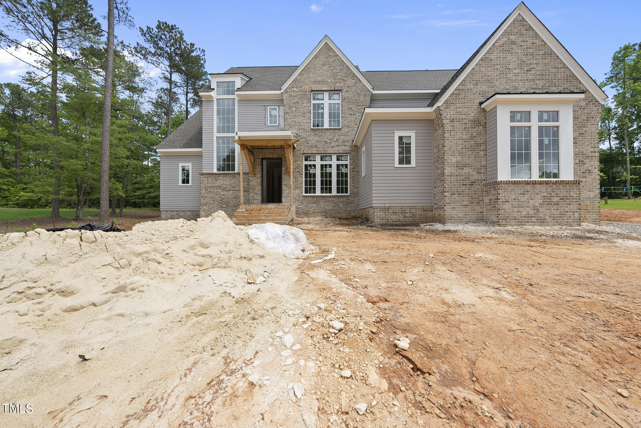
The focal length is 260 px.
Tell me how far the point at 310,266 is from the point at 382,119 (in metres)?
8.19

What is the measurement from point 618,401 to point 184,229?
19.6 feet

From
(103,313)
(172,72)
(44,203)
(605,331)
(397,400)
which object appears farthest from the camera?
(172,72)

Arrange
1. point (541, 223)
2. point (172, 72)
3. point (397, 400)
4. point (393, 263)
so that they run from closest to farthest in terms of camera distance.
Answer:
1. point (397, 400)
2. point (393, 263)
3. point (541, 223)
4. point (172, 72)

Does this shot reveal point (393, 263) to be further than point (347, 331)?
Yes

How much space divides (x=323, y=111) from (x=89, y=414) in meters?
14.6

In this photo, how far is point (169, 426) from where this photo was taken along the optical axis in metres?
1.75

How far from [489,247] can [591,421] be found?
481 cm

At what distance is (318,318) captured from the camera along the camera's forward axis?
2785 millimetres

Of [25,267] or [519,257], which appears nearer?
[25,267]

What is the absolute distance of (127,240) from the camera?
4.41 metres

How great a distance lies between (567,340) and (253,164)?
14.1 m

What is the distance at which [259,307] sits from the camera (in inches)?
117

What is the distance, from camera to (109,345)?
257 centimetres

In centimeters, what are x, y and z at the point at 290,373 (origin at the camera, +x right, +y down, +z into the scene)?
(-25, 130, 208)

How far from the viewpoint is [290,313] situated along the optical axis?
2902 millimetres

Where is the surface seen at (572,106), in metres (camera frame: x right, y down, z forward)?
(9.31, -3.96, 9.43)

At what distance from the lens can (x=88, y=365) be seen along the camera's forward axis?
7.79 feet

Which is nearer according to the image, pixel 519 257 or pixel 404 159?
pixel 519 257

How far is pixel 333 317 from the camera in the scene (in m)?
2.80

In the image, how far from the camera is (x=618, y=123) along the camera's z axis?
27266mm

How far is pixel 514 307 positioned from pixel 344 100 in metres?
13.5

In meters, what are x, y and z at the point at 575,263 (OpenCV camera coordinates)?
(4.59, 0.90, 4.61)
